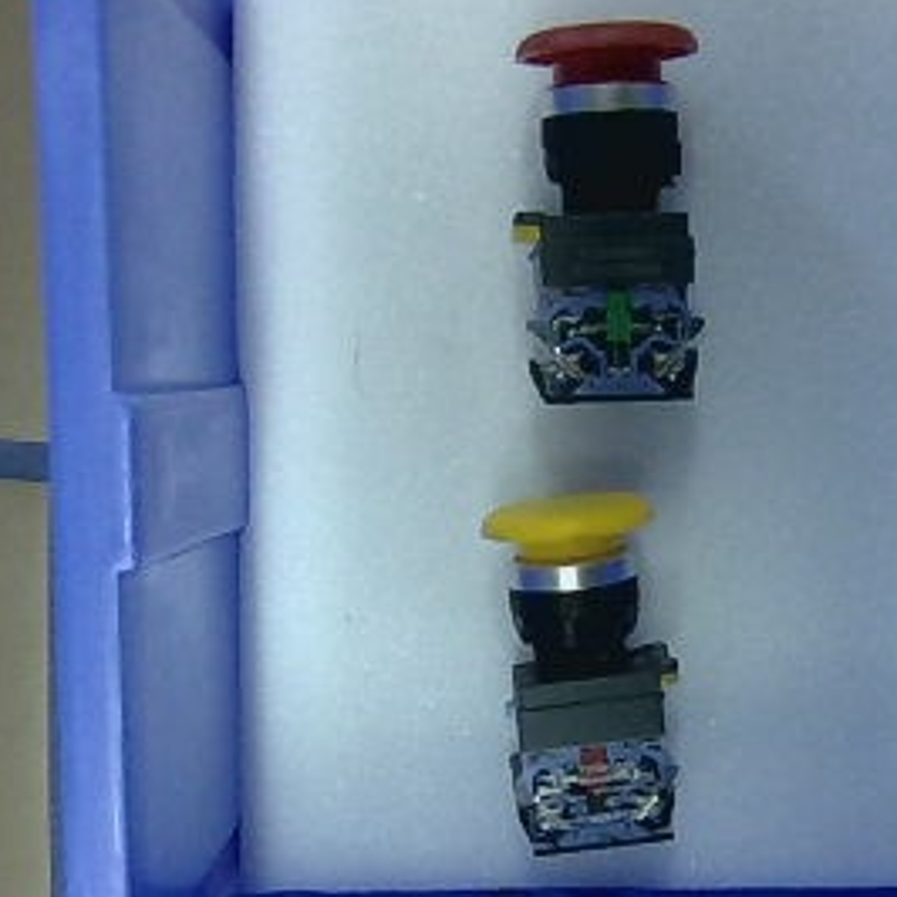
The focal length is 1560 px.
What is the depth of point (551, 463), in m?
0.365
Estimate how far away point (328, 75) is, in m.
0.348
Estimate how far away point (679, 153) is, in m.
0.352
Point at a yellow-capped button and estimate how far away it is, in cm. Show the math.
Position in the image: (571, 527)
Edges: (491, 539), (651, 519)
Size in the image = √((651 − 491)² + (539 − 519)²) = 161 px
Actual size ≈ 3.6 cm
Distance from the camera = focal length × actual size ÷ size in the image = 1560 × 3.6 ÷ 161 = 34.9 cm
